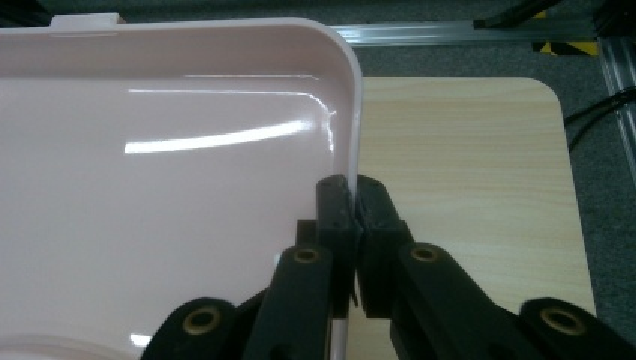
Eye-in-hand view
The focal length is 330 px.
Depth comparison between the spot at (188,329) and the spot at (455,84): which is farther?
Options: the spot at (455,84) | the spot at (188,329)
the spot at (455,84)
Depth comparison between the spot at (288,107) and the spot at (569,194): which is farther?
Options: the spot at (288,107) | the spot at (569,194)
the spot at (569,194)
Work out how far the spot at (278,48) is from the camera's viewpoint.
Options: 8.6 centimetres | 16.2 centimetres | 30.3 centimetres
16.2 centimetres
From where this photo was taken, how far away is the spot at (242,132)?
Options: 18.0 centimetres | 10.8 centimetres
18.0 centimetres
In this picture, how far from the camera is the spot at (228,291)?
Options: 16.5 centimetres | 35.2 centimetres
16.5 centimetres
